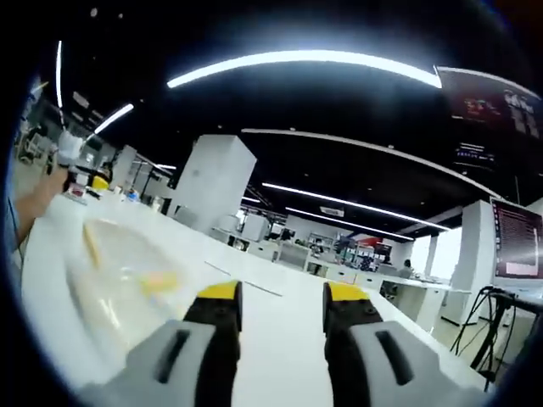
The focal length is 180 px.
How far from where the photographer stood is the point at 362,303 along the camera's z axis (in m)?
0.080

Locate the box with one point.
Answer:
[119, 284]

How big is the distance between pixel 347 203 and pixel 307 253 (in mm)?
2807

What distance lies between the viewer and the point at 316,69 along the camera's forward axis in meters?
1.628

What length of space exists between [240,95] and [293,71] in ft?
3.303

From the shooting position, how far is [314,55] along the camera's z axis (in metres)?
1.279

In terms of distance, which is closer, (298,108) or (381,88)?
(381,88)

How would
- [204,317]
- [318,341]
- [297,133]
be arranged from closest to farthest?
1. [204,317]
2. [318,341]
3. [297,133]

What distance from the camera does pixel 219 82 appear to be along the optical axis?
7.017 feet

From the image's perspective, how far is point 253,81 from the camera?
6.706 ft

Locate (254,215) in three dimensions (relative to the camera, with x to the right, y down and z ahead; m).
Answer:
(-0.428, 0.153, 2.794)

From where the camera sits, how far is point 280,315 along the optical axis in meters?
0.327

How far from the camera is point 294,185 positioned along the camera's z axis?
16.231 feet

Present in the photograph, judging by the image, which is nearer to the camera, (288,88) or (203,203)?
(288,88)

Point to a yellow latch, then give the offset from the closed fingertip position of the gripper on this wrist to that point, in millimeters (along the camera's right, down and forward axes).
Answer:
(158,281), offset (-249, 91, 134)

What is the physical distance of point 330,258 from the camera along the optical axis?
9.806 feet

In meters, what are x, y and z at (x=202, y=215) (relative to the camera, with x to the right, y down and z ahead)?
(-1.371, 0.169, 2.892)

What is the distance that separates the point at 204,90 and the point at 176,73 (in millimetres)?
628

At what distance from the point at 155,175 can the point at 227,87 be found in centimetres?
385.5
